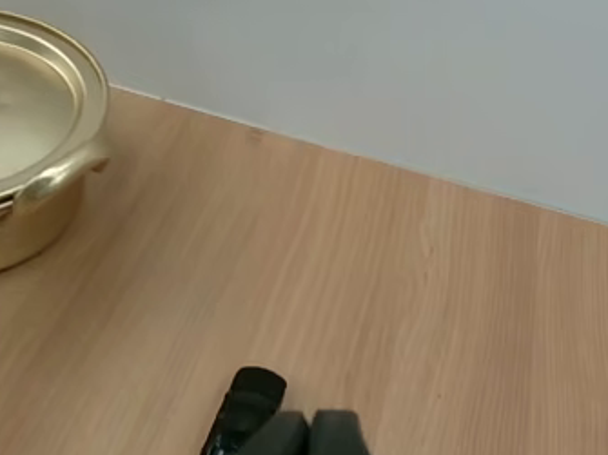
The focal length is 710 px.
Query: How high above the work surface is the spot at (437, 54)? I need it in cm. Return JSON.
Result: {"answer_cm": 9.6}
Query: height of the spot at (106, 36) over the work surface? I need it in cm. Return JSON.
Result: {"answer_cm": 4.0}
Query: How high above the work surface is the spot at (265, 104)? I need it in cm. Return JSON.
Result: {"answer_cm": 2.0}
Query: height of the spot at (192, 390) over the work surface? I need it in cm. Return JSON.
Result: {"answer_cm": 0.0}
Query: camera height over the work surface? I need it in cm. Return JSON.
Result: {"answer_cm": 33.4}
